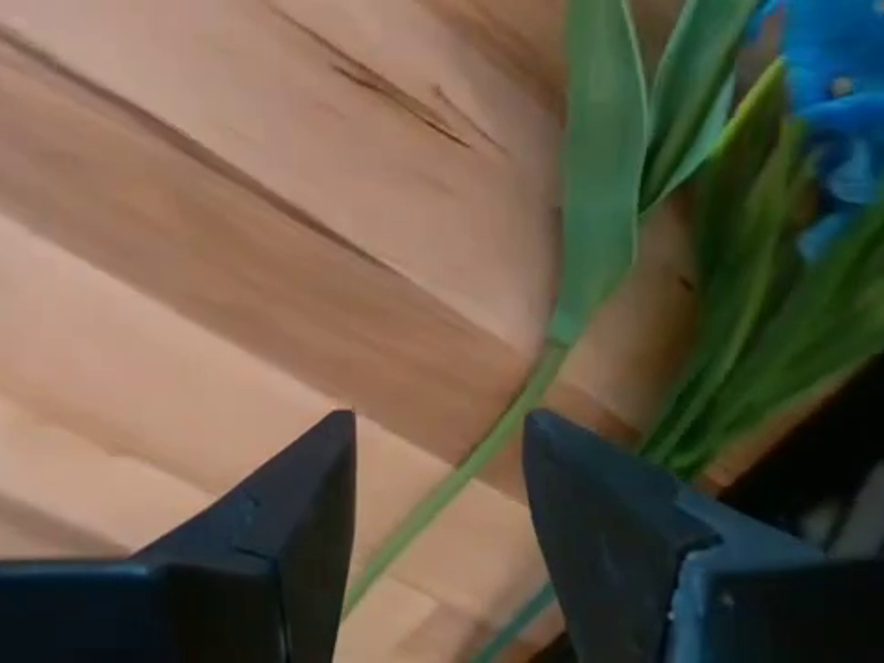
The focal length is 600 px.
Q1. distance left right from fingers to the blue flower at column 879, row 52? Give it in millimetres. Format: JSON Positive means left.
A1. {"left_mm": -91}

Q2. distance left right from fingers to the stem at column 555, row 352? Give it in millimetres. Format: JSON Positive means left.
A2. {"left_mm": -38}

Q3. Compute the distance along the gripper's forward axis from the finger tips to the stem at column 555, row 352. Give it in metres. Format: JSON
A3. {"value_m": 0.071}

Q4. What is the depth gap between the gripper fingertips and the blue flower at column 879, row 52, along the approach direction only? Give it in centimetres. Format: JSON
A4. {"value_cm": 4.1}

